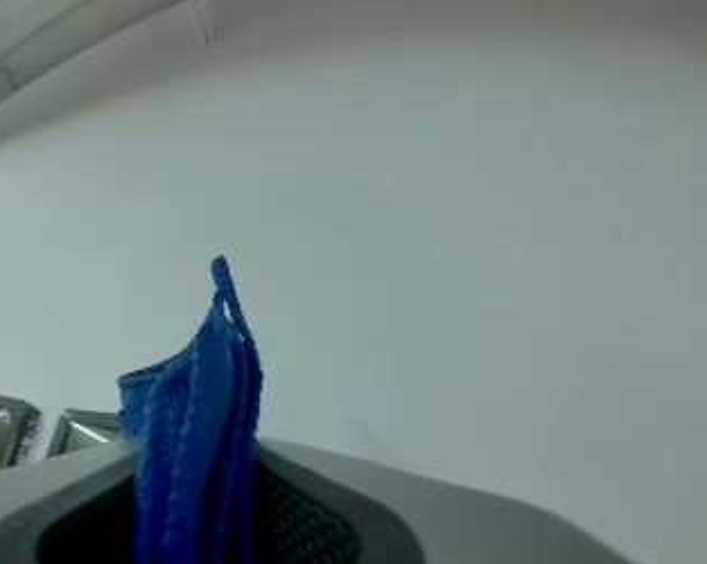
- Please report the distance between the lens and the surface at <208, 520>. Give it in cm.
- It's 7.4 cm away.
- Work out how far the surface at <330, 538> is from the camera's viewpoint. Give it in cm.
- 7.2 cm or so.
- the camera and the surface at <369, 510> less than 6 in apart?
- yes
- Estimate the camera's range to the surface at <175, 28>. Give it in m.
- Looks like 0.814 m.
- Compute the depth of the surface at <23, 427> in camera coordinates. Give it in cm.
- Roughly 13.4 cm.
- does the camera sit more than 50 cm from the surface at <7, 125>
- yes
